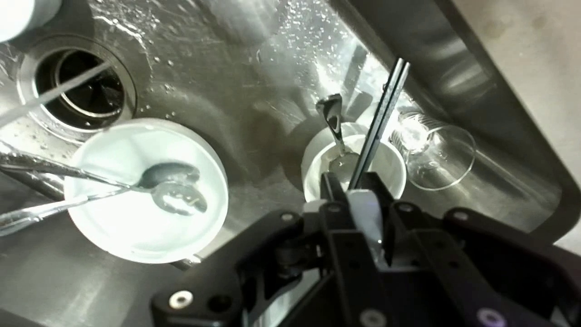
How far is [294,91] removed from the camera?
0.383 meters

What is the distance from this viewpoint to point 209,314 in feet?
0.259

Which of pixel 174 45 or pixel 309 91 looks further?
pixel 309 91

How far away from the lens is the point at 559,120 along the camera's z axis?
8.50 inches

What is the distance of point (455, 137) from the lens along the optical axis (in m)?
0.379

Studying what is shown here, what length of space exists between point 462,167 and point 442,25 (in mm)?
213

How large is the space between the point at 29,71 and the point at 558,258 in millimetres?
449

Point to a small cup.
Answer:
(355,164)

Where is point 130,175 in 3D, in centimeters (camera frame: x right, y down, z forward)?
(-17.6, 1.2, 36.0)

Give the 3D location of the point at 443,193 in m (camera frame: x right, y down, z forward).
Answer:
(0.199, 0.039, 0.439)

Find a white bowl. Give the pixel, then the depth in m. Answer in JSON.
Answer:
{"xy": [146, 198], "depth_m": 0.379}

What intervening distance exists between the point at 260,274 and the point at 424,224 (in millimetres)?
59

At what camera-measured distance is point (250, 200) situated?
44.3 cm

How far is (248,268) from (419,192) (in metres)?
0.385

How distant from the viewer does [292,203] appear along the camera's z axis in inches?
17.74

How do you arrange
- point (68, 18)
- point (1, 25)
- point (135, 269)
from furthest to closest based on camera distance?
point (135, 269) > point (68, 18) > point (1, 25)

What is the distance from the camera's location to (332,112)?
0.261m

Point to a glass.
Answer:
(440, 156)

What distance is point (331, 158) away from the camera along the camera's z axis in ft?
1.201

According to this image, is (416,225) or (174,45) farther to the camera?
(174,45)
